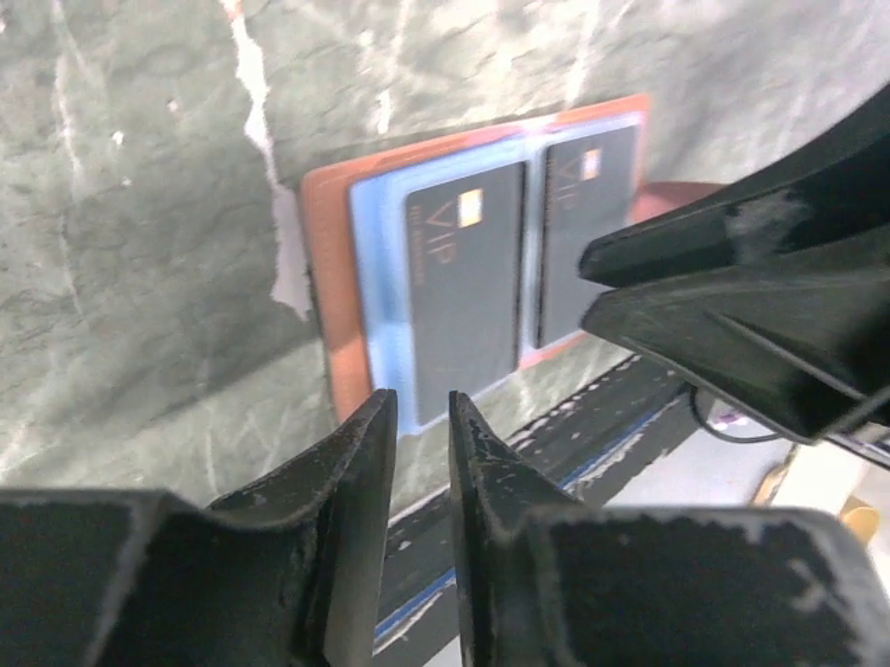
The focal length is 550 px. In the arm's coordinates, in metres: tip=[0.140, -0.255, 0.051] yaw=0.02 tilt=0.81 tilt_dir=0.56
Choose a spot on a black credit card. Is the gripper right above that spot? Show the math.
Black credit card: pixel (465, 221)
Where the gripper would land: (369, 354)
Error right in the image ≈ 0.036 m
Error up in the image ≈ 0.037 m
Image right, in the arm's axes = (cos(yaw), sin(yaw)) = (cos(0.02), sin(0.02)) = (1.000, 0.020)
Image up, in the arm's axes = (-sin(yaw), cos(yaw)) = (-0.020, 1.000)
Move = error right * image right + error up * image up = 0.036 * (1.000, 0.020) + 0.037 * (-0.020, 1.000) = (0.035, 0.038) m
New position = tip + move = (0.140, -0.255) + (0.035, 0.038) = (0.175, -0.217) m
Length of the move = sqrt(0.035^2 + 0.038^2) = 0.052 m
Lined up (within 0.02 m)? 0.052 >= 0.02, so no
